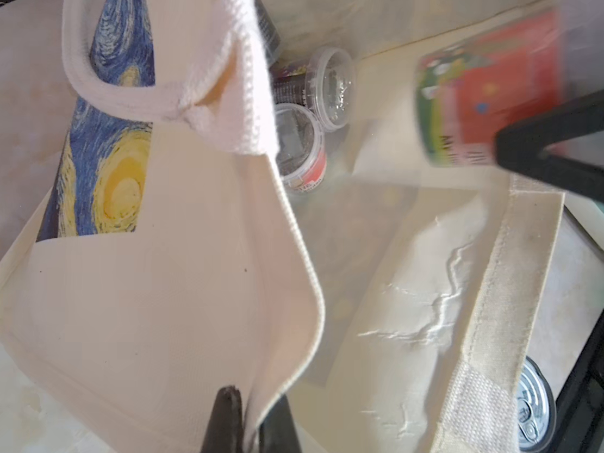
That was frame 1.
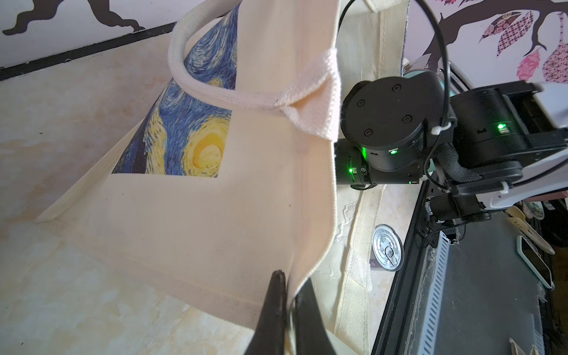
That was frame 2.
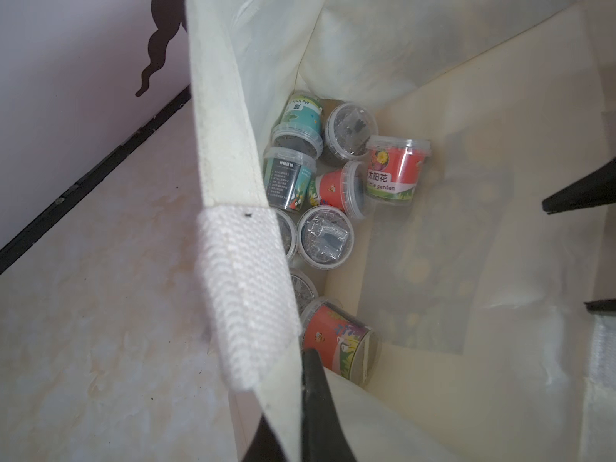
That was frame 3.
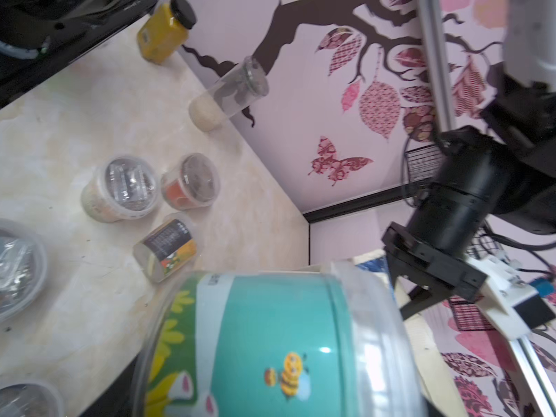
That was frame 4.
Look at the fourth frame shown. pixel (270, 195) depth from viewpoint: 680 millimeters
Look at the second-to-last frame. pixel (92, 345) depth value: 328 millimeters
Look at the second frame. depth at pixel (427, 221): 529 millimeters
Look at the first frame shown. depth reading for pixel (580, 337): 520 millimeters
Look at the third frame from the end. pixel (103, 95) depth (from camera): 333 millimeters
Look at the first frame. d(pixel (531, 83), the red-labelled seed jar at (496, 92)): 12 millimeters
